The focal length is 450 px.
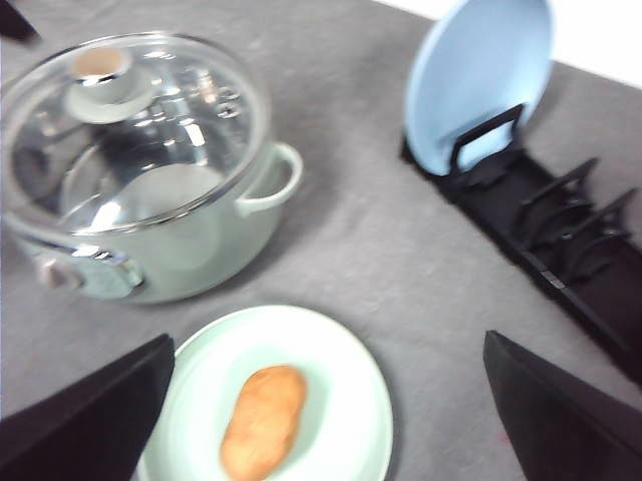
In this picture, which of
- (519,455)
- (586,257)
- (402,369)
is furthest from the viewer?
(586,257)

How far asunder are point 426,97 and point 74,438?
0.436 m

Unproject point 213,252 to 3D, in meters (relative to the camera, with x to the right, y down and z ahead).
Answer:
(-0.101, 0.011, 0.391)

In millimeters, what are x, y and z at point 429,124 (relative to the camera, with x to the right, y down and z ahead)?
(106, -122, 481)

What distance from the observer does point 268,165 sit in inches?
15.54

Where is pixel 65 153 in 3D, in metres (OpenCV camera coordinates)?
(-0.267, -0.086, 0.461)

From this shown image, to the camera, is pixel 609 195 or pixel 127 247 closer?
pixel 127 247

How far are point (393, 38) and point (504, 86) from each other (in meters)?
0.246

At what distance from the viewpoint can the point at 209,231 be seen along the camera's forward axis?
1.219 ft

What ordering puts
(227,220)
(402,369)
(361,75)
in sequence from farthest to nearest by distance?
(361,75) → (402,369) → (227,220)

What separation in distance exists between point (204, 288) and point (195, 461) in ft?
0.476

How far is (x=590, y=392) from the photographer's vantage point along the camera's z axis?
0.091 metres

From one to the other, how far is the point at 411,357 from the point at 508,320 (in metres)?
0.104

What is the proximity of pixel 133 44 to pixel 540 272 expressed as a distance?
453mm

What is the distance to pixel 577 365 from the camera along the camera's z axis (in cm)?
42.1

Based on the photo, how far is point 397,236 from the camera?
495 mm

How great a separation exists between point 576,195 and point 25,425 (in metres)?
0.537

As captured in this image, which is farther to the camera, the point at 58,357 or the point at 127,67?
the point at 58,357

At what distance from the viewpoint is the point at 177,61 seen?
447mm

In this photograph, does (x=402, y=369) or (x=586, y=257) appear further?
(x=586, y=257)

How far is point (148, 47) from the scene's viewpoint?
442mm

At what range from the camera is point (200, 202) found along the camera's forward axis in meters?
0.349

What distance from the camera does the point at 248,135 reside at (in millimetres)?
411
